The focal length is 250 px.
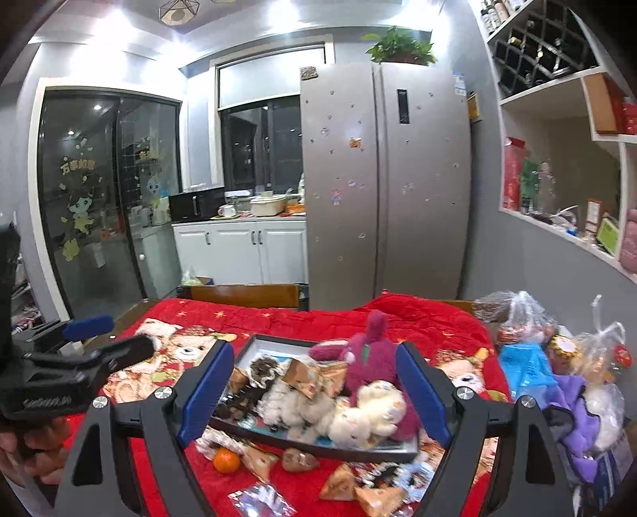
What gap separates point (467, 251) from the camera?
3.947 feet

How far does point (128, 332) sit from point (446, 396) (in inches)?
27.87

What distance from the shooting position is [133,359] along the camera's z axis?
119 millimetres

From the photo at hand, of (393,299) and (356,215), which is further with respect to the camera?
(356,215)

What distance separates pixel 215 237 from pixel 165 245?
64.8 centimetres

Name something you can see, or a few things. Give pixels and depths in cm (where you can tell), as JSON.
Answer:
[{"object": "black-rimmed tray", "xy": [255, 432], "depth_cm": 26.9}, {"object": "shiny foil packet", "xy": [263, 501]}, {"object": "magenta plush", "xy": [372, 358], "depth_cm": 32.1}, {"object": "blue packet", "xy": [526, 366]}]

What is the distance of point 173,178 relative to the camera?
205.6 centimetres

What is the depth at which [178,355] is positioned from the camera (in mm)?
457

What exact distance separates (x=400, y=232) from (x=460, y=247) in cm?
36.6

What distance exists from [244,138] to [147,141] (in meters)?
0.956

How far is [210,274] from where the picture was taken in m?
2.081

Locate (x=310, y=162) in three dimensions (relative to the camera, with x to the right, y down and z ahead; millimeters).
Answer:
(-15, -580, 1175)

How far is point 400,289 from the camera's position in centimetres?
133.7

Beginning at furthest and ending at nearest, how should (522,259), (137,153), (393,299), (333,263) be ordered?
1. (137,153)
2. (333,263)
3. (522,259)
4. (393,299)

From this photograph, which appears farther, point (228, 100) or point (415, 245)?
point (228, 100)

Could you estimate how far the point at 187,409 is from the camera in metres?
0.065

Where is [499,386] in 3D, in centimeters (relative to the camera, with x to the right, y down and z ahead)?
(32.5, 19.6, 30.2)

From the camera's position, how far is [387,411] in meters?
0.254
